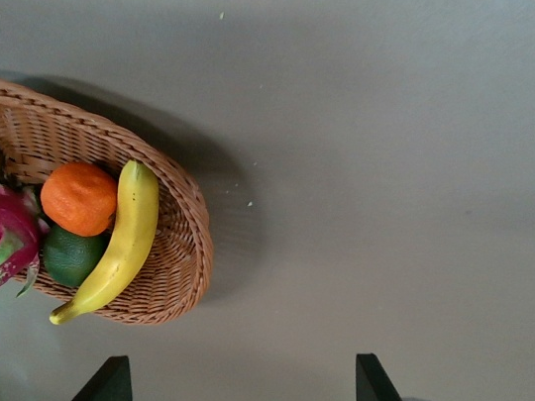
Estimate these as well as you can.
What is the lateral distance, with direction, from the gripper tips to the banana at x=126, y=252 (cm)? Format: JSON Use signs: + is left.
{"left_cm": 13.7}
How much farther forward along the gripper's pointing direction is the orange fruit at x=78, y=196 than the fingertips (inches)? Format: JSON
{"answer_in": 8.2}
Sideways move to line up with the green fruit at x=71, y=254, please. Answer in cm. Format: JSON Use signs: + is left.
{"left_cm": 19.7}
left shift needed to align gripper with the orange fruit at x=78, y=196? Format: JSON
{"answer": true}
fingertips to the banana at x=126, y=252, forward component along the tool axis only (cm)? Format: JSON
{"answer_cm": 24.3}
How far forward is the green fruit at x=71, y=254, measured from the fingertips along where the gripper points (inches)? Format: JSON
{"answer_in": 9.6}
